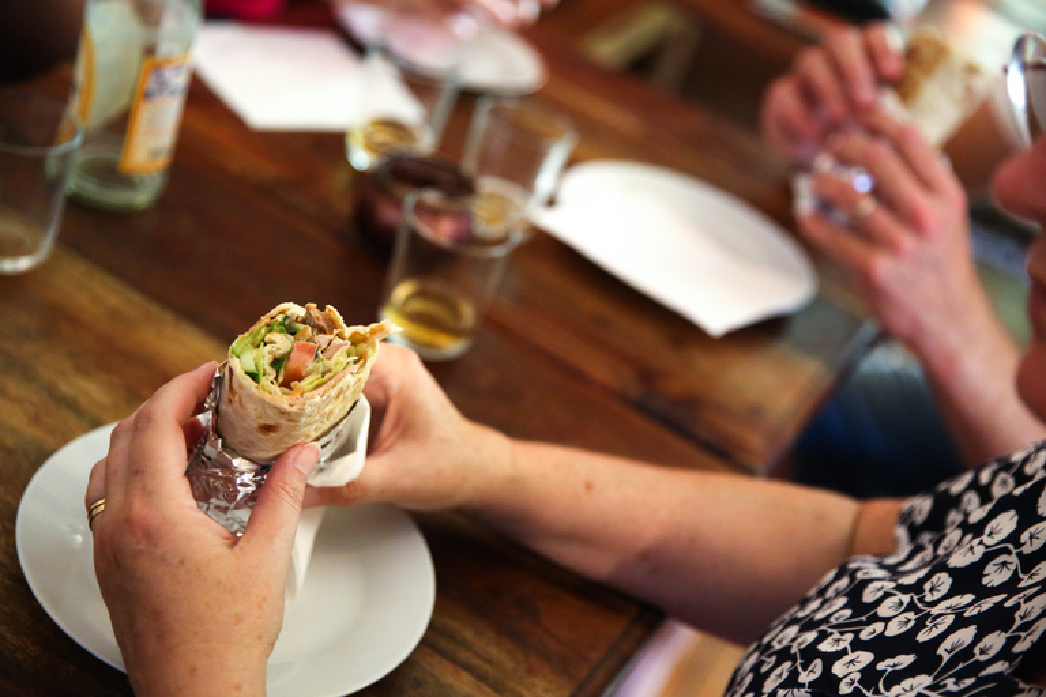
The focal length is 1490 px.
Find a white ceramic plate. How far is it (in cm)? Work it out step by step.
Location: (683, 242)
Edge pixels: (560, 191), (811, 297)
Span in pixels = sqrt((811 - 560)^2 + (297 - 191)^2) = 272 px
True span: about 19.4 cm
Depth = focal length * true span / span in pixels = 1490 * 19.4 / 272 = 106.3 cm
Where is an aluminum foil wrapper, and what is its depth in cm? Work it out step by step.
Location: (237, 471)
Edge pixels: (191, 486), (354, 409)
Span in pixels = sqrt((354 - 191)^2 + (486 - 409)^2) = 180 px
True span: about 7.8 cm
Depth = focal length * true span / span in pixels = 1490 * 7.8 / 180 = 64.6 cm
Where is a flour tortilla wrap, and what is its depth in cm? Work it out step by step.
Location: (300, 400)
Edge pixels: (222, 440), (387, 320)
Span in pixels = sqrt((387 - 222)^2 + (440 - 320)^2) = 204 px
True span: about 8.6 cm
Depth = focal length * true span / span in pixels = 1490 * 8.6 / 204 = 62.8 cm
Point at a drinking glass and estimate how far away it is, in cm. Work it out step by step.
Location: (441, 275)
Edge pixels: (431, 360), (452, 198)
Span in pixels = sqrt((452 - 431)^2 + (360 - 198)^2) = 163 px
True span: about 9.5 cm
Depth = focal length * true span / span in pixels = 1490 * 9.5 / 163 = 86.8 cm
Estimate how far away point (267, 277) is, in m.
0.87
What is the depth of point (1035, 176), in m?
0.85
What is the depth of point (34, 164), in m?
0.78
